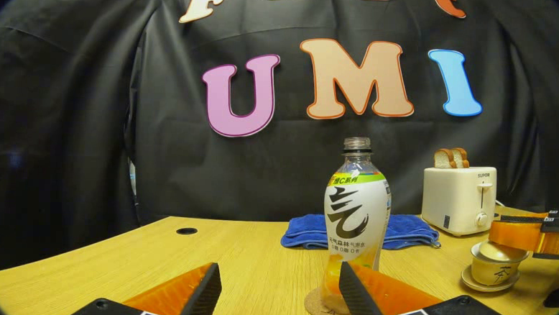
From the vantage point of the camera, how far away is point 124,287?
0.766 ft

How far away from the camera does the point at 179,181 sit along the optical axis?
836mm

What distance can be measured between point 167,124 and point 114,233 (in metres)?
0.55

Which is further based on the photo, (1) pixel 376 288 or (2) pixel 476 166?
(2) pixel 476 166

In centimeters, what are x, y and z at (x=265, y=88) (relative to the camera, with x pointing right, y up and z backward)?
(-5.1, 28.5, -79.6)

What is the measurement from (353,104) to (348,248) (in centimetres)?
64.3

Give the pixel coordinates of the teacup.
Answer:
[494, 266]

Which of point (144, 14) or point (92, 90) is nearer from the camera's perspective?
point (92, 90)

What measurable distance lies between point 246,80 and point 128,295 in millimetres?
826

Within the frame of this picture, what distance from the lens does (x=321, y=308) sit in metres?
0.21

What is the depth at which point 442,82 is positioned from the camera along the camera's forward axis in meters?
0.68

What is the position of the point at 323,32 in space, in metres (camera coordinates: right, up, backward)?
(0.166, 0.542, -0.749)

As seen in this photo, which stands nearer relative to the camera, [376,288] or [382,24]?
[376,288]

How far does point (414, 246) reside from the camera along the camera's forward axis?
39.4 cm

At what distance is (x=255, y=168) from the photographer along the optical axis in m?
0.81

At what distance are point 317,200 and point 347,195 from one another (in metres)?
0.60

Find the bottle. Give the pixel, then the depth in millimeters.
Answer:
(356, 220), 185 millimeters

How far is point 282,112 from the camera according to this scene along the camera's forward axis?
78.6 centimetres

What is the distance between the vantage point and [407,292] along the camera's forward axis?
0.09m
